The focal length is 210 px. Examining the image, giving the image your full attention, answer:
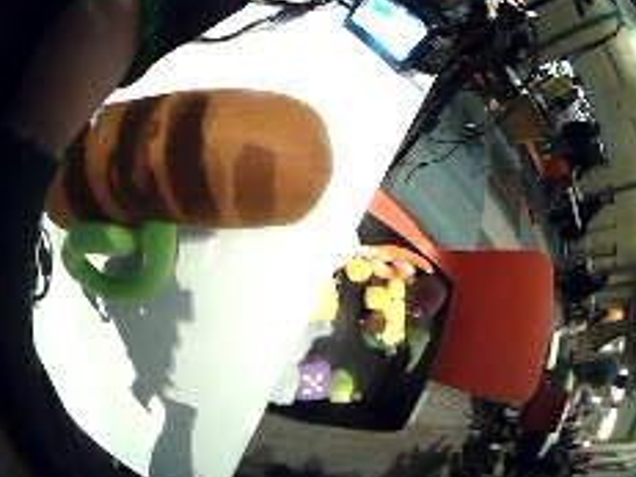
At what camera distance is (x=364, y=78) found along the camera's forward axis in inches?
8.65

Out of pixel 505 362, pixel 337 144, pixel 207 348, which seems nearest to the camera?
pixel 207 348

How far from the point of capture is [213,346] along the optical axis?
13.5cm

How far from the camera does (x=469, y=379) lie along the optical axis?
1.020 feet

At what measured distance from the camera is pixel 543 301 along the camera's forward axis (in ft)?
0.832

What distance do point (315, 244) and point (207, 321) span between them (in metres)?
0.100

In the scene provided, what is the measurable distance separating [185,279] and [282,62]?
234mm

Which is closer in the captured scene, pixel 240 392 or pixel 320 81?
pixel 240 392

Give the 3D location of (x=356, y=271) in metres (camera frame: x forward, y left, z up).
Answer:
(0.421, -0.078, -0.069)

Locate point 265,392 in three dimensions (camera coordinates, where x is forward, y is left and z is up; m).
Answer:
(0.139, 0.046, -0.119)

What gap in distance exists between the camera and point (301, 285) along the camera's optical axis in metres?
0.161

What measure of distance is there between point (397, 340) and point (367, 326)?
0.086m

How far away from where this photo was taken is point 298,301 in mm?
158

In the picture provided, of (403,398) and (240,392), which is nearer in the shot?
(240,392)

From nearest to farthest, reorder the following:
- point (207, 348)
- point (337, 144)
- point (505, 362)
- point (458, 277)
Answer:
point (207, 348), point (337, 144), point (505, 362), point (458, 277)

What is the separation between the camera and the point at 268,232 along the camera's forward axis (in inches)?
6.31

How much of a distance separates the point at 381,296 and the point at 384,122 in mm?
358

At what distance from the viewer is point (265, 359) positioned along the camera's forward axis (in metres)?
0.144

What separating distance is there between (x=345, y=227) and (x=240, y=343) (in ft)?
0.409

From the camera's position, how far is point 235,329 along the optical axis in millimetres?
142

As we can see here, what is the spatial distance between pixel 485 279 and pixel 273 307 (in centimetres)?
49.1

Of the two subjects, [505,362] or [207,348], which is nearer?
[207,348]

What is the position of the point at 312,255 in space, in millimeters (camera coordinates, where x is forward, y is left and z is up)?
(167, 5, -13)
